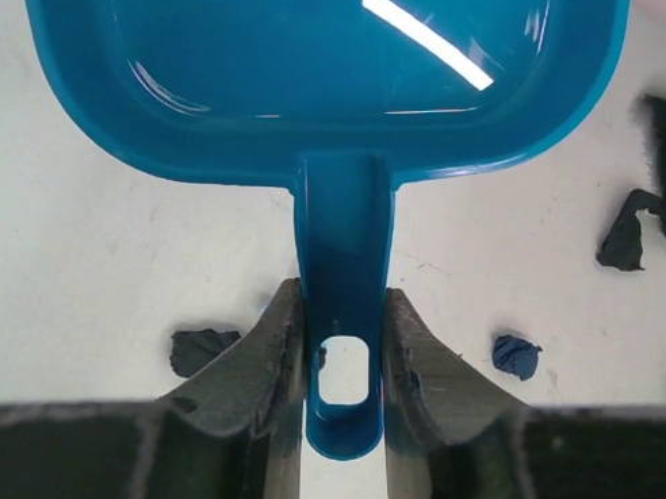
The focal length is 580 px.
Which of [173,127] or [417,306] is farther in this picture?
[417,306]

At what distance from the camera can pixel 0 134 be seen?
1.093 feet

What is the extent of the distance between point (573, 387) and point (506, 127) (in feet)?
1.237

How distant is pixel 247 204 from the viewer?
379mm

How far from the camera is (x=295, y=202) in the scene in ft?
0.407

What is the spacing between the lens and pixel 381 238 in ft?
0.413

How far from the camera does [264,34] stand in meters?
0.133

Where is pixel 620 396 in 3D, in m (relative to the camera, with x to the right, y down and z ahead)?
(0.233, 0.119, 0.463)

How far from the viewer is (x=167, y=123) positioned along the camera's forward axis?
0.131m

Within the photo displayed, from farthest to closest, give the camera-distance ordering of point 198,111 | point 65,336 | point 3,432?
point 65,336 → point 198,111 → point 3,432

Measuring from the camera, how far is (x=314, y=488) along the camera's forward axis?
352 millimetres

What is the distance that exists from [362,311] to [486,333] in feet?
1.048

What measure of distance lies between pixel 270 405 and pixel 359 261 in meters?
0.055

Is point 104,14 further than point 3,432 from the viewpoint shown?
Yes

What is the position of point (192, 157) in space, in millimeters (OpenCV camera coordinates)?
(-29, -19, 123)

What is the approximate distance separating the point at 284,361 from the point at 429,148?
58 mm

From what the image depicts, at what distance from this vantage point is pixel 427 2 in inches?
5.16

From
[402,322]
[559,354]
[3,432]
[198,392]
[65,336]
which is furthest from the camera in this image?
[559,354]

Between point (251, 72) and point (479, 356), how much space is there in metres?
0.333

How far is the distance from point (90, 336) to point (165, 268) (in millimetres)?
56

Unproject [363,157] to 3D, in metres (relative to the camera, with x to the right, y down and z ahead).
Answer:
(0.007, -0.020, 0.123)

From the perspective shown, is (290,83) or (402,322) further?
(290,83)

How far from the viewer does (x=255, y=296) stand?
1.202ft
